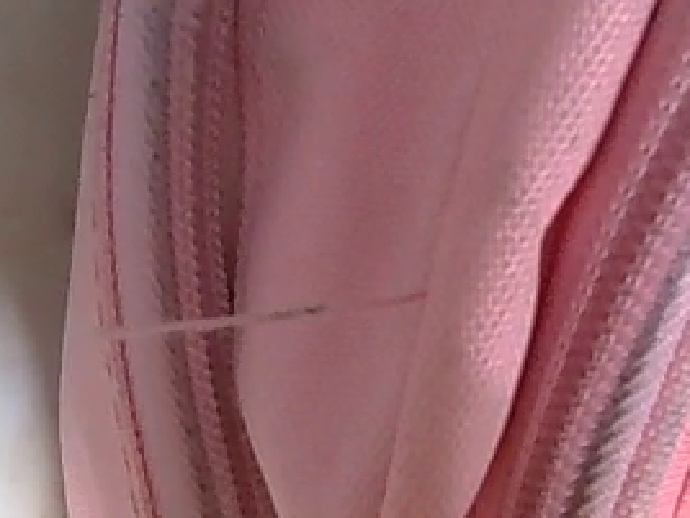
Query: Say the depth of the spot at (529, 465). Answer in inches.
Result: About 3.2 in.
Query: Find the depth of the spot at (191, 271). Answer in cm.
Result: About 10.7 cm.
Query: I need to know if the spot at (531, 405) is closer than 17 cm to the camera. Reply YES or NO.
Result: YES.
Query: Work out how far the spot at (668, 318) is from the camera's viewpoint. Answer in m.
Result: About 0.076 m.
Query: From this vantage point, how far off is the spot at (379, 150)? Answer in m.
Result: About 0.090 m.
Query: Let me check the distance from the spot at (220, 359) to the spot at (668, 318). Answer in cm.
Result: About 5.0 cm.
